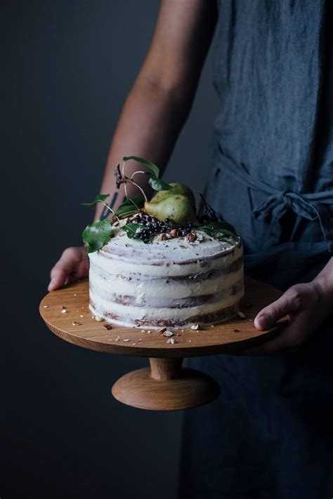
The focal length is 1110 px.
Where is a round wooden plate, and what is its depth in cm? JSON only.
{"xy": [155, 344], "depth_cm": 128.2}
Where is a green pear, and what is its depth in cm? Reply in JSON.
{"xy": [172, 209], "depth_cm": 136.3}
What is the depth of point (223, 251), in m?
1.36
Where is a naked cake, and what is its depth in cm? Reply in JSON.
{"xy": [165, 267], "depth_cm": 132.5}
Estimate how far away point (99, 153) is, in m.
1.97
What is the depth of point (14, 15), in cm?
183.0
